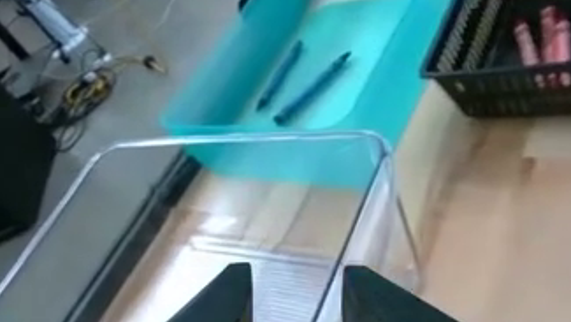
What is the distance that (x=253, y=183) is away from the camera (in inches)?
18.23

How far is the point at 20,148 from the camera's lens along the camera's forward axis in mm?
2458

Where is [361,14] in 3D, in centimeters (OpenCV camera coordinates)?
(7.1, -14.0, 56.2)

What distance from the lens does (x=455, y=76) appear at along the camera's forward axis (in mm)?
364

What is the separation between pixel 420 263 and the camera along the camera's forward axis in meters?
0.341

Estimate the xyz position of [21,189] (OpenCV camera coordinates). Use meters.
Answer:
(-1.128, 0.120, 2.352)

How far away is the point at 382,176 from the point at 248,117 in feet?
0.928

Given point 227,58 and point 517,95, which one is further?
point 227,58

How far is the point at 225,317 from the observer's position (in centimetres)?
7.9

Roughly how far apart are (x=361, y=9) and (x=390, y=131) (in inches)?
8.05

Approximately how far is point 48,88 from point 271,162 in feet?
10.486

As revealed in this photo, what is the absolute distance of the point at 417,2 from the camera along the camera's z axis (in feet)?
1.360

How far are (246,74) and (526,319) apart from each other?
0.341 metres

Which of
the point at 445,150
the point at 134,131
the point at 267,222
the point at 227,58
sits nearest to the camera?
the point at 445,150

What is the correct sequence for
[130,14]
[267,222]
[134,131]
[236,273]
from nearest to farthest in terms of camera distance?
1. [236,273]
2. [267,222]
3. [134,131]
4. [130,14]

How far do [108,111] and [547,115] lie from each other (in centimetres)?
260.7

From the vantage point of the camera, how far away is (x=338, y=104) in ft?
1.584

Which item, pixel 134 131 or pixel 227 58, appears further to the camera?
pixel 134 131

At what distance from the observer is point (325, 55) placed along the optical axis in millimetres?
542

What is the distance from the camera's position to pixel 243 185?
471 mm

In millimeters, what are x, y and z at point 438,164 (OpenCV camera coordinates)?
(101, 3, 388)

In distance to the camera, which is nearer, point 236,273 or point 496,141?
point 236,273

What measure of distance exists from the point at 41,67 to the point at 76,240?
3314mm
